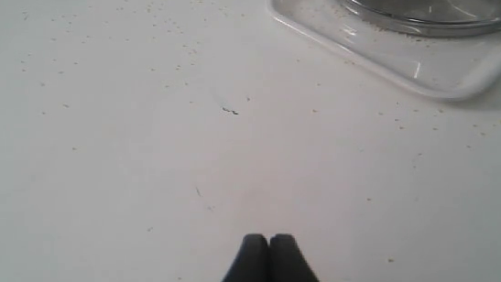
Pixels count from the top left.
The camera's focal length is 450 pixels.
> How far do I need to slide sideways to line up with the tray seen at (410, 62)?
right 4.1 inches
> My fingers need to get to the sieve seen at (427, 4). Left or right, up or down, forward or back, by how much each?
right 4.5 inches / up 2.1 inches / forward 9.1 inches
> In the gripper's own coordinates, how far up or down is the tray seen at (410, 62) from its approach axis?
up 0.6 inches
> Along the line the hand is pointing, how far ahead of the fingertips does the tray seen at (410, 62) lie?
8.8 inches
